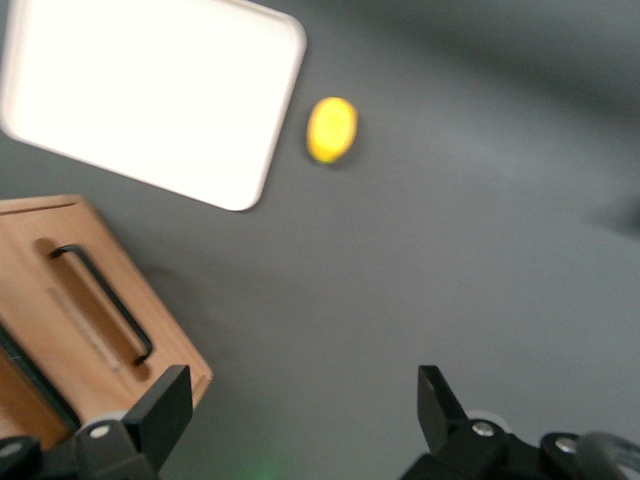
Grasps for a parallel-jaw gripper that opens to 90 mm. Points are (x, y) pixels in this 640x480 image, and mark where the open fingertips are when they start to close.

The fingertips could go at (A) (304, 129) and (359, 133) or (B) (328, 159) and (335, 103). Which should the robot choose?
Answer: A

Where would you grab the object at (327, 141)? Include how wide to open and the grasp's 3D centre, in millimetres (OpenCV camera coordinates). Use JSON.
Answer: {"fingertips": [[304, 131], [359, 131]], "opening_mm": 74, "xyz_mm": [10, -148, 523]}

